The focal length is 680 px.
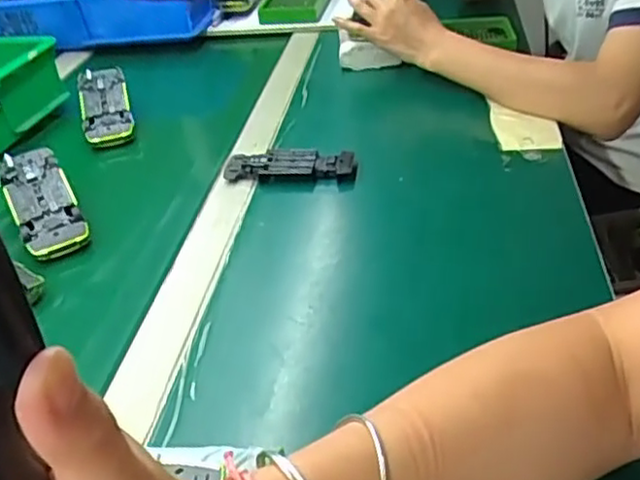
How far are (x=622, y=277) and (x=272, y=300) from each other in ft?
1.568

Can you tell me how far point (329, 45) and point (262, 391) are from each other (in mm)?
679

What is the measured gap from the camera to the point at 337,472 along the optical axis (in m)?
0.251

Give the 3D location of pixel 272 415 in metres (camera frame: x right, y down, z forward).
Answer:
(-0.029, 0.109, 0.421)

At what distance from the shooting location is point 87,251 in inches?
23.93

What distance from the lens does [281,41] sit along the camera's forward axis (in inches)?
41.14

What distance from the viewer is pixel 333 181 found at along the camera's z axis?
64.4cm

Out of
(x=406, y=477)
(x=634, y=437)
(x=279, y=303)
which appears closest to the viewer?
(x=406, y=477)

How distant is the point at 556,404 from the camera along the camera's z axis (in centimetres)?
29.4

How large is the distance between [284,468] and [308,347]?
21.8 centimetres

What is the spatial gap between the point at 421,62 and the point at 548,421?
1.909 feet

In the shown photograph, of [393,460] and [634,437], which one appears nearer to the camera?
[393,460]

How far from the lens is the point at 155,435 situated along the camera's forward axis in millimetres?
438

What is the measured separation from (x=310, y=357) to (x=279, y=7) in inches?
28.56

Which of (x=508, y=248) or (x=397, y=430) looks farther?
(x=508, y=248)

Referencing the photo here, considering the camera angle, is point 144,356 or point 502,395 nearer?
point 502,395

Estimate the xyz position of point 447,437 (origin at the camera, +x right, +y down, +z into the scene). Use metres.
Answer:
(0.051, 0.080, 0.271)

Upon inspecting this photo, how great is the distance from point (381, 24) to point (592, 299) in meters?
0.437

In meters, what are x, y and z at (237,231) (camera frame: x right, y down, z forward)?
(-0.071, -0.007, 0.590)

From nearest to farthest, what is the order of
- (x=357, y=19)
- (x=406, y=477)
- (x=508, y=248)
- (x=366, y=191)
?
1. (x=406, y=477)
2. (x=508, y=248)
3. (x=366, y=191)
4. (x=357, y=19)

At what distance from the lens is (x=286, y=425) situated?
0.415 meters

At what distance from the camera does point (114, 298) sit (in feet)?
1.806

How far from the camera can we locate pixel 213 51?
105.4 centimetres
